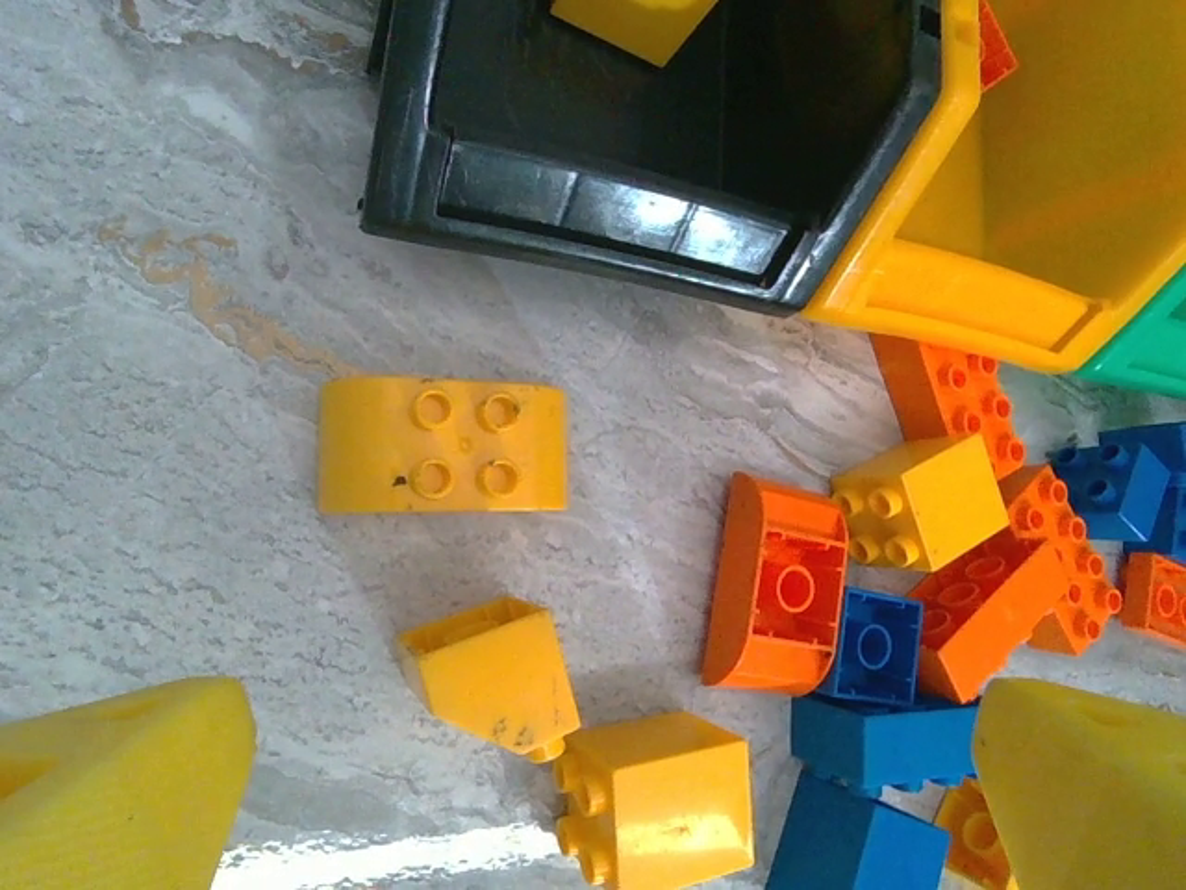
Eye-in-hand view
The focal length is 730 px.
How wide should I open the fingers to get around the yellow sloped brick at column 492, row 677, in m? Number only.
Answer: 0.031
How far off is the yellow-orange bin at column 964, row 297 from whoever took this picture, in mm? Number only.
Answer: 219
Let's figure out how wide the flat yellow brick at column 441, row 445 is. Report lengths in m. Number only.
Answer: 0.031
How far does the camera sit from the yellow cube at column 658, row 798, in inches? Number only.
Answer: 6.8
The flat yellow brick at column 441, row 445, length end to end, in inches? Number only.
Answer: 2.4
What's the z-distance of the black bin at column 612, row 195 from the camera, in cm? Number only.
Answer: 17.2
